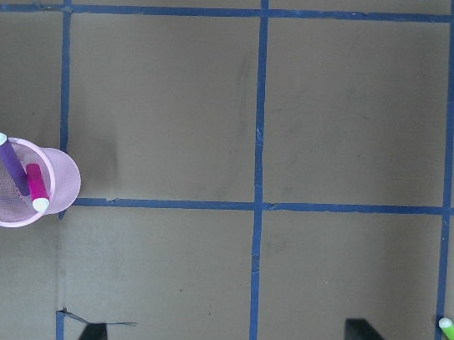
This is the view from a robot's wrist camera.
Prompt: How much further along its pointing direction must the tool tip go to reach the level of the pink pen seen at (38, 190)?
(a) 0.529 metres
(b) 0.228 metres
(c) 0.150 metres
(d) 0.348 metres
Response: b

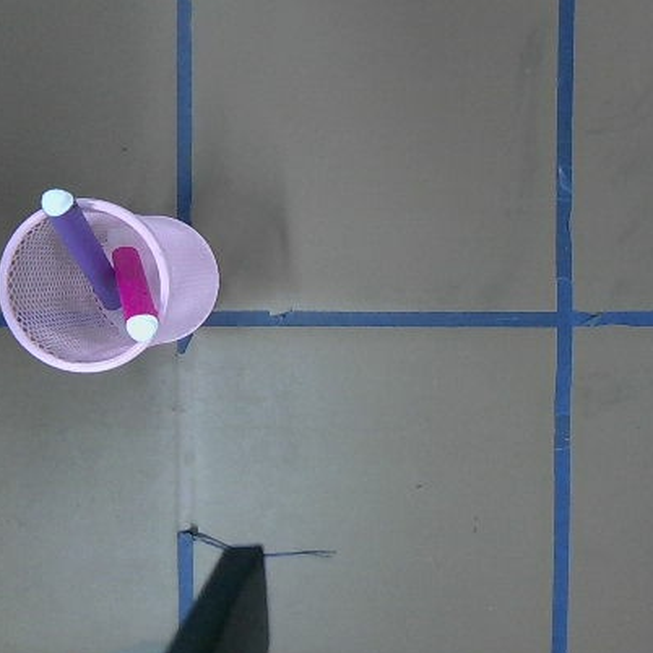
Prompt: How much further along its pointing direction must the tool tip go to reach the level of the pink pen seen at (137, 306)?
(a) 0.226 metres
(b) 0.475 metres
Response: a

